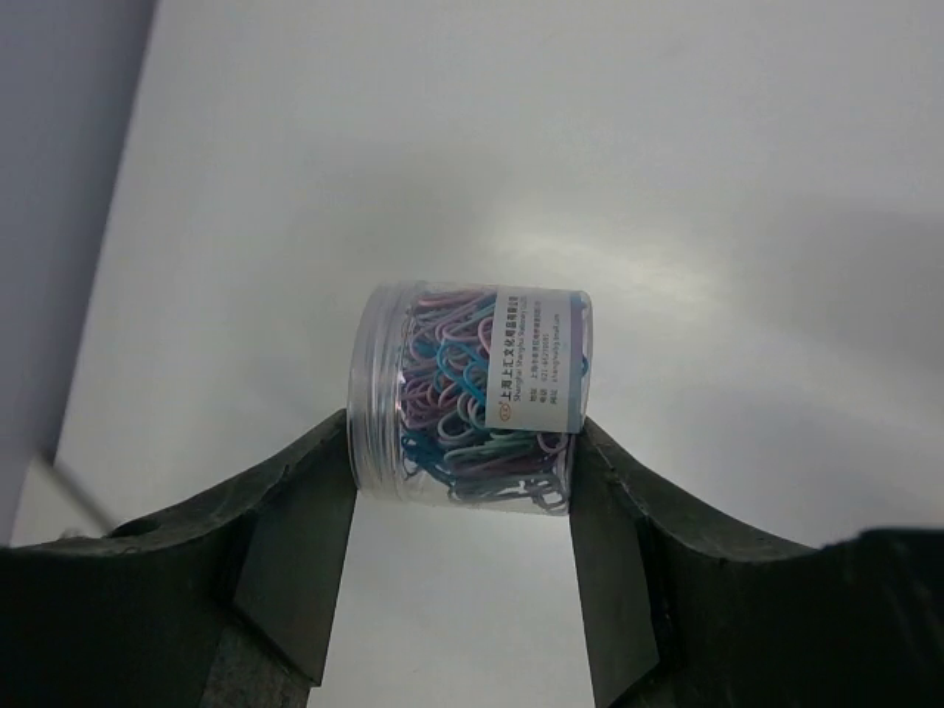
The camera is separated from the small round jar by 123 millimeters.
For the small round jar, the width is 52 millimeters.
